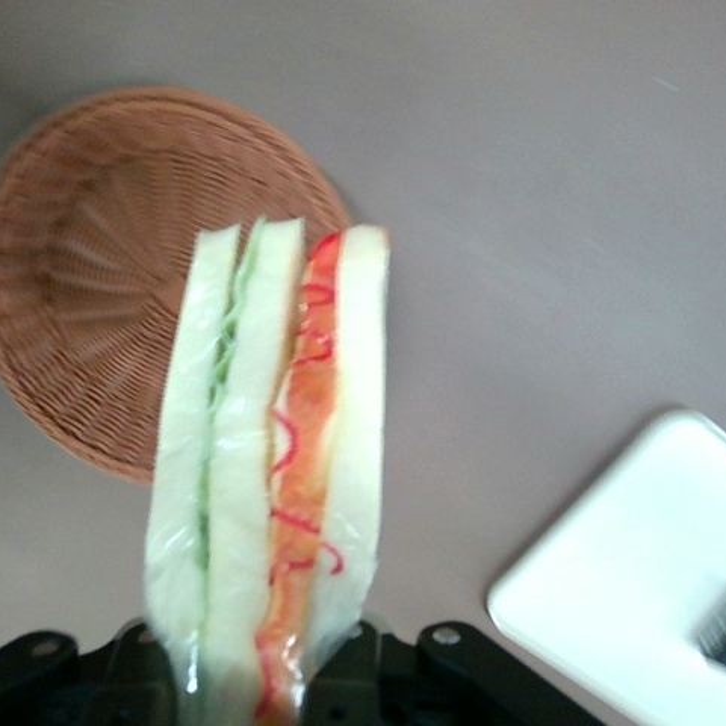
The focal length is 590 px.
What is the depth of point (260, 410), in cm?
12.1
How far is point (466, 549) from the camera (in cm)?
53.6
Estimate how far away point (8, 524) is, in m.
0.539
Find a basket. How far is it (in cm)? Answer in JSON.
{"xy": [97, 207], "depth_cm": 44.2}
